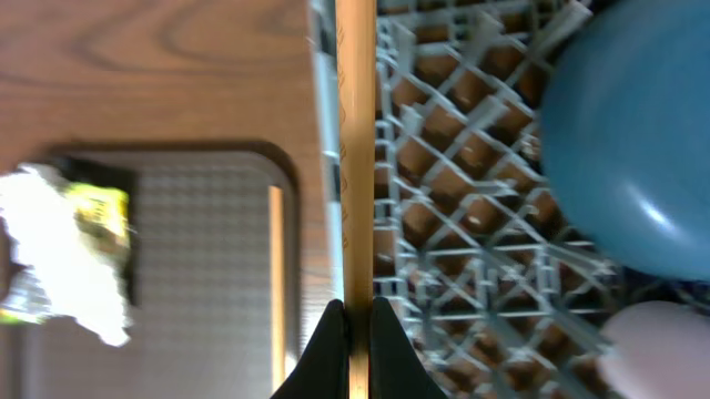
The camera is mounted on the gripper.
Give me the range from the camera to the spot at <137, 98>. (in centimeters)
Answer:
35.2 cm
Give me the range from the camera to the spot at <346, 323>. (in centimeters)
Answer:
8.7 cm
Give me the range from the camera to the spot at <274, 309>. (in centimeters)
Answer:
33.7 cm
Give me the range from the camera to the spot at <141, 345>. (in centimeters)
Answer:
35.4 cm
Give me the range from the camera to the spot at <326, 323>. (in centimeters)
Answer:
8.4 cm
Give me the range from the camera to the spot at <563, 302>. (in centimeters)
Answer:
29.2 cm
